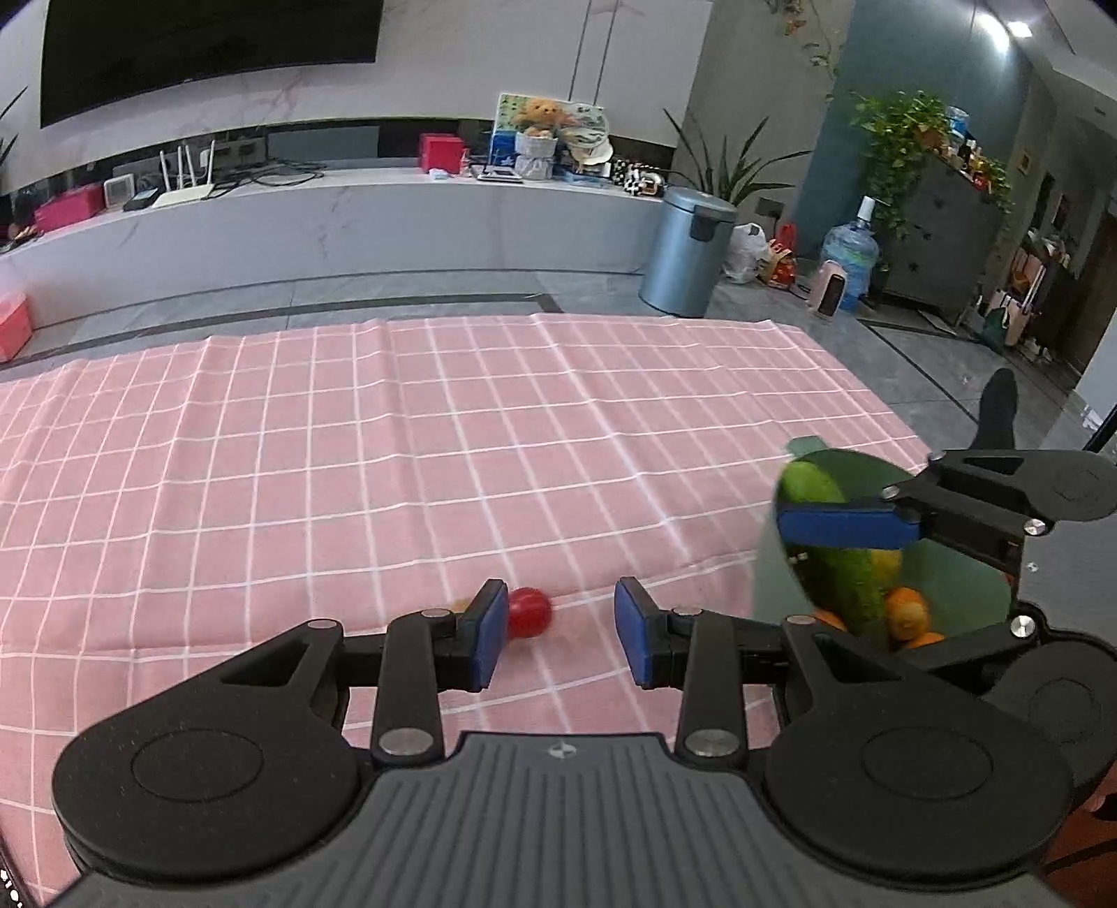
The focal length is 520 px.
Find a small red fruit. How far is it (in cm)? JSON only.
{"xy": [528, 612], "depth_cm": 25.7}
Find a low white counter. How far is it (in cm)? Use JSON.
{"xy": [348, 223], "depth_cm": 132.9}
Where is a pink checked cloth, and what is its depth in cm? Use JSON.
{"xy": [418, 455], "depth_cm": 35.8}
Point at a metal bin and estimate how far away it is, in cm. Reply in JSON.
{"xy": [688, 252], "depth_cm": 145.5}
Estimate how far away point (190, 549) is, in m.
0.259
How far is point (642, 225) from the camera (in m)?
1.656
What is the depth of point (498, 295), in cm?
149.6
